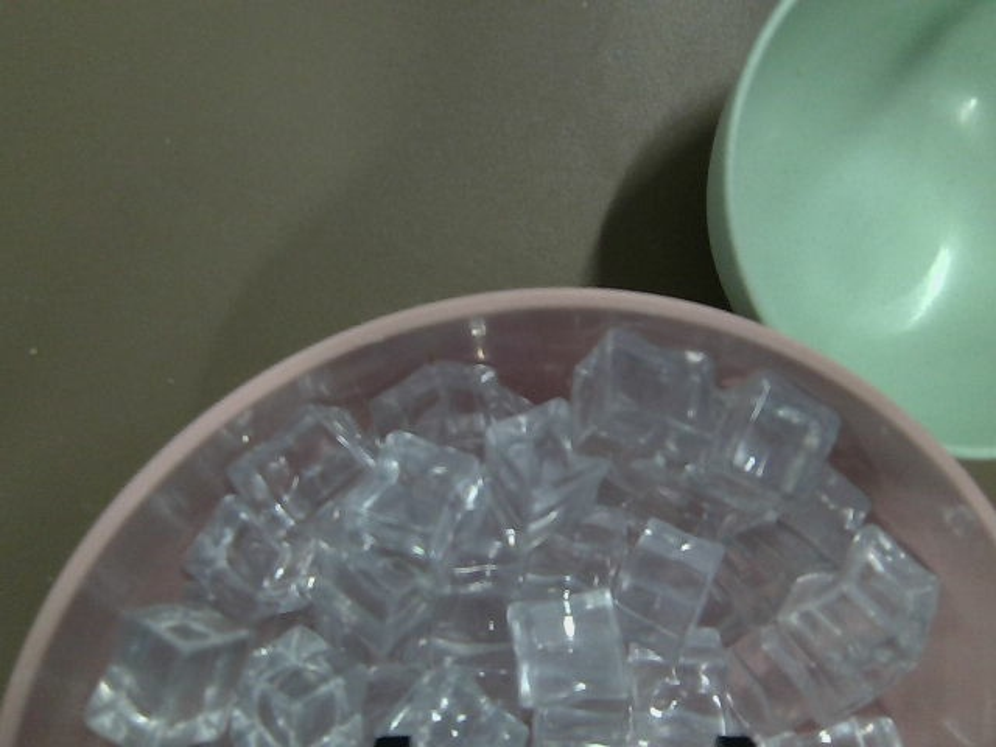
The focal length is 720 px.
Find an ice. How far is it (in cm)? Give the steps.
Pixel: (164, 693)
Opposite edges: (110, 660), (233, 697)
Span in the image = √((233 - 110)² + (697 - 660)²) = 128 px
Actual span ≈ 2.6 cm
Depth = focal length · actual span / span in the image = 720 · 2.6 / 128 = 14.6 cm
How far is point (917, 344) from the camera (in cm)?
22.0
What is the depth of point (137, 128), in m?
0.211
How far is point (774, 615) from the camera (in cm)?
16.3
